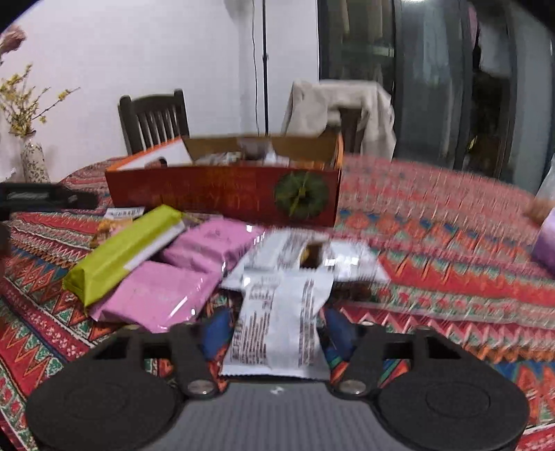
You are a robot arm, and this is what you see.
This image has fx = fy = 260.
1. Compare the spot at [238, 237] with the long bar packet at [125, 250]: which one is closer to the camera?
the long bar packet at [125, 250]
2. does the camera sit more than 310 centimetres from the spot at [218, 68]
no
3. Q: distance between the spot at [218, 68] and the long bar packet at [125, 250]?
approx. 160.9 centimetres
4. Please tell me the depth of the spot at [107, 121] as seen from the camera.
approx. 68.7 centimetres
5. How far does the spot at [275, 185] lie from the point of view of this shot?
approx. 25.6 centimetres
